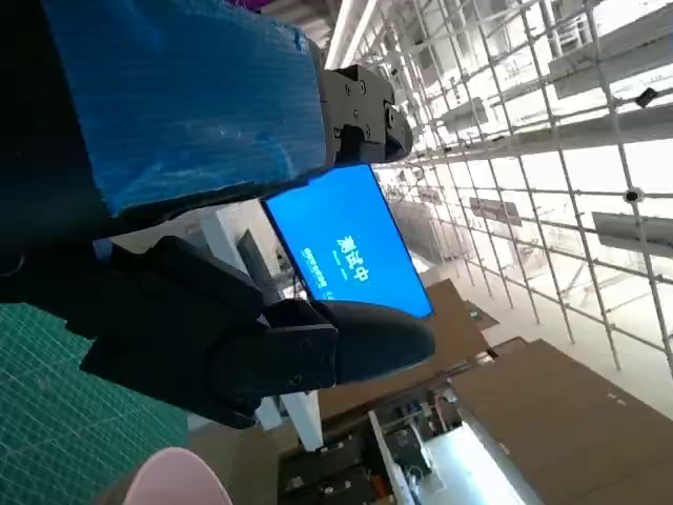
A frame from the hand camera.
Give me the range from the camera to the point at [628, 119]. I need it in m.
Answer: 2.33m.
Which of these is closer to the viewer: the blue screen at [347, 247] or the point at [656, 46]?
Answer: The blue screen at [347, 247].
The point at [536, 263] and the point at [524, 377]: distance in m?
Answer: 1.42m.
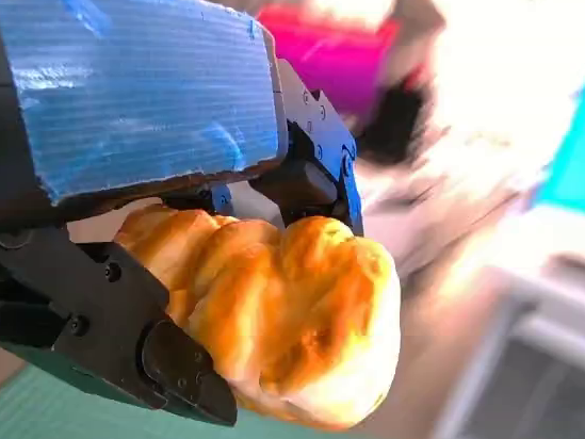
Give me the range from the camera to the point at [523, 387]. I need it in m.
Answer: 1.00m.
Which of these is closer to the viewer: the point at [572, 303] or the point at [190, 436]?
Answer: The point at [190, 436].
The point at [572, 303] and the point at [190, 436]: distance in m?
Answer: 0.80m.
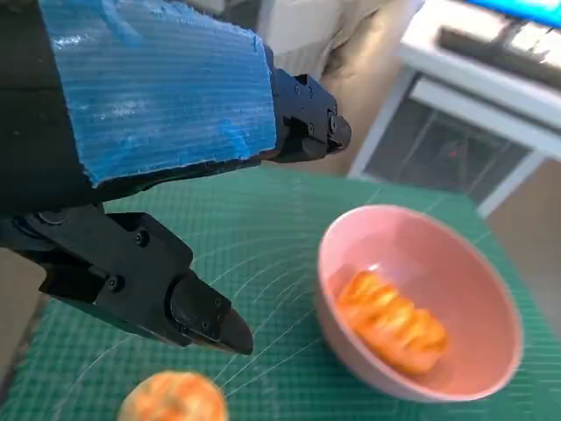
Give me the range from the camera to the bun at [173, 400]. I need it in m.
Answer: 0.25m.
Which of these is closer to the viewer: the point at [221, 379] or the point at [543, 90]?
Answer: The point at [221, 379].
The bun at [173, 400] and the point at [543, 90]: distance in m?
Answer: 1.16m.
